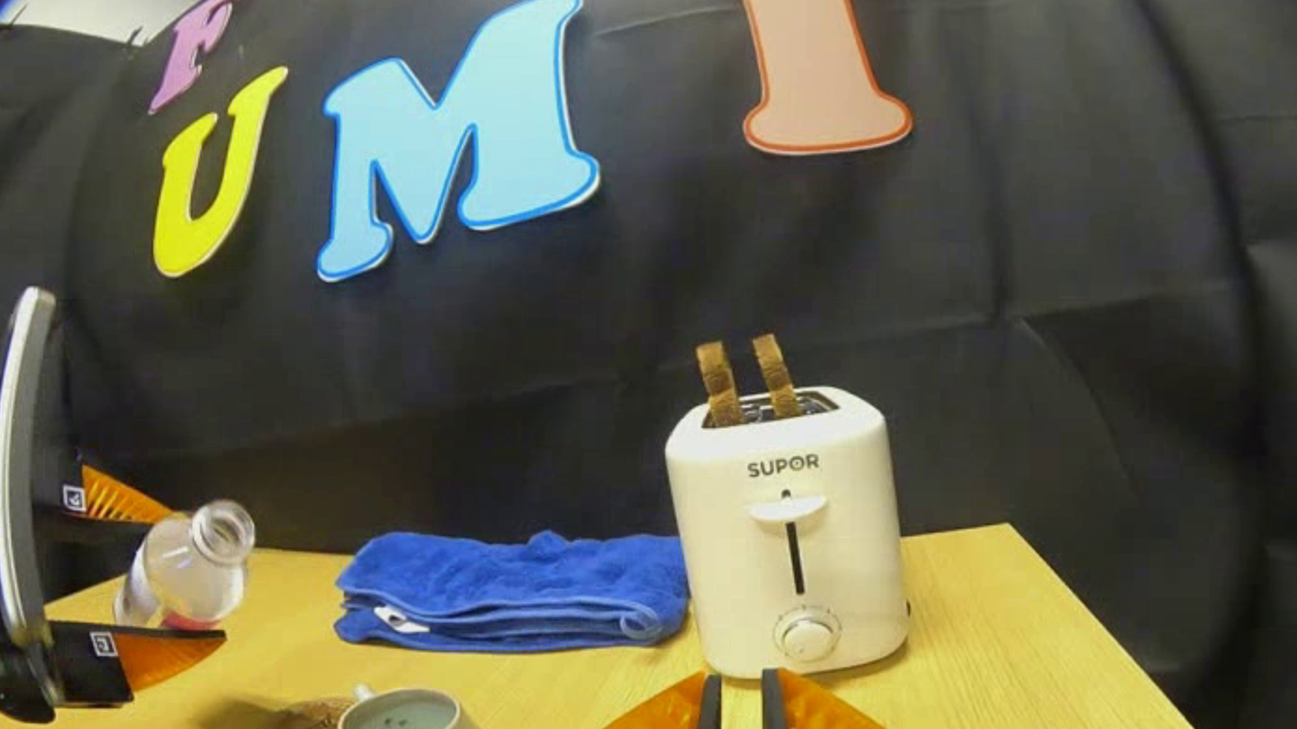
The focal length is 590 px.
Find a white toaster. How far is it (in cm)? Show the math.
Position in the image: (783, 485)
Edges: (682, 548), (896, 517)
Apparent size = √((896 - 682)² + (548 - 517)²) = 216 px
Physical size ≈ 11.4 cm
Distance = focal length × physical size / apparent size = 590 × 11.4 / 216 = 31.1 cm
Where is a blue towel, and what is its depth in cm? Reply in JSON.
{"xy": [559, 593], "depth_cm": 40.5}
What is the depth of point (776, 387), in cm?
37.2
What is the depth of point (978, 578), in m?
0.397
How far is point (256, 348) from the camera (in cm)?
54.9
